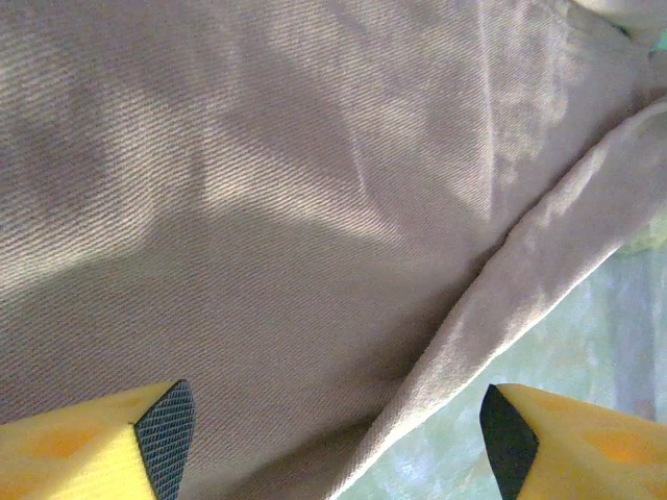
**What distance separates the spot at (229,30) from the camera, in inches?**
4.8 in

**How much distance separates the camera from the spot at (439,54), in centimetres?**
17.4 cm

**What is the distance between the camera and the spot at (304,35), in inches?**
5.4 in

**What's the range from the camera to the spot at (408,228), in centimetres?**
17.0 cm

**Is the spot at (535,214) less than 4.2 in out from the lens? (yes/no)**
no

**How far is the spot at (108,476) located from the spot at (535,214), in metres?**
0.225 m

